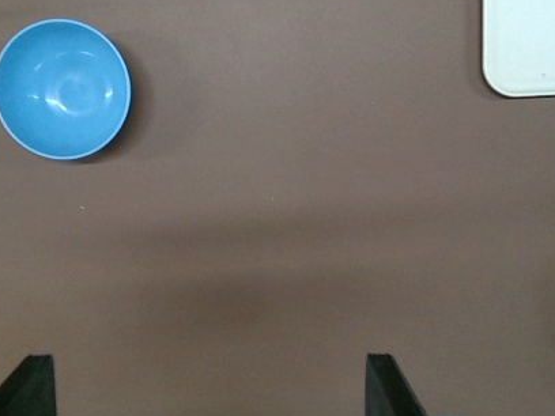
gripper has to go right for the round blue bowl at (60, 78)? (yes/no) No.
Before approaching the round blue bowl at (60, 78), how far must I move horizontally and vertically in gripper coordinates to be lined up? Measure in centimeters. Move 18.0 centimeters to the left and 12.0 centimeters up.
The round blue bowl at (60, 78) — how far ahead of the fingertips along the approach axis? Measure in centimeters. 38.7 centimeters or so.
